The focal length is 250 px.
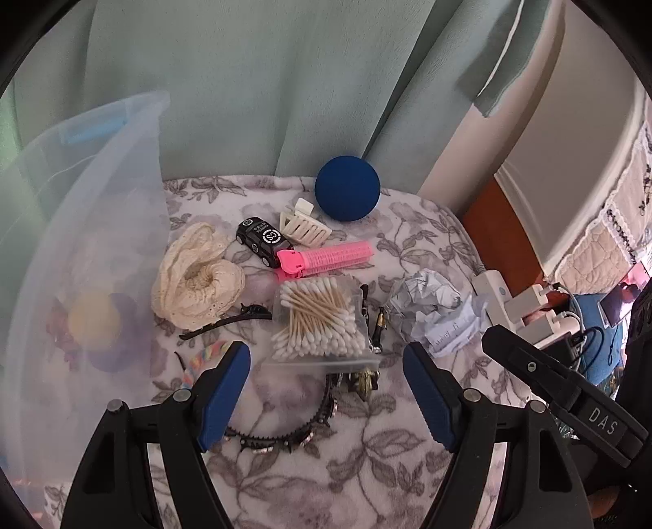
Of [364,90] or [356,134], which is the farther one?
[356,134]

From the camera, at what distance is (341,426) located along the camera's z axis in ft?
0.60

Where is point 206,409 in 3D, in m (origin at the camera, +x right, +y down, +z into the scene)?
(-0.038, 0.043, 0.068)

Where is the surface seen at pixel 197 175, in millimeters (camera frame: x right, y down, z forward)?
(-163, -134, 275)

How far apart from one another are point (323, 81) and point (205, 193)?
20.2cm

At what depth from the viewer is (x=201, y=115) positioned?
199 mm

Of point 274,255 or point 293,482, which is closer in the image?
point 293,482

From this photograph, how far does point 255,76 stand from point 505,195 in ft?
1.26

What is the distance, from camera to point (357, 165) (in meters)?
0.27

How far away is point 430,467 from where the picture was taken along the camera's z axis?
16.9cm

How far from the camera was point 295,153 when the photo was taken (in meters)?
0.27

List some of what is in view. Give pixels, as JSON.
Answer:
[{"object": "container", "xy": [81, 244]}]

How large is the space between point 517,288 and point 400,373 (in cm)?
23.6

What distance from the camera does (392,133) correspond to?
238 mm

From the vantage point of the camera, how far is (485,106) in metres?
0.18

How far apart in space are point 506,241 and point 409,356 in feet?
1.13

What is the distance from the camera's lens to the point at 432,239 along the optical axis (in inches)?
13.39

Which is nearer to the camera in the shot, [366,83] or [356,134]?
[366,83]
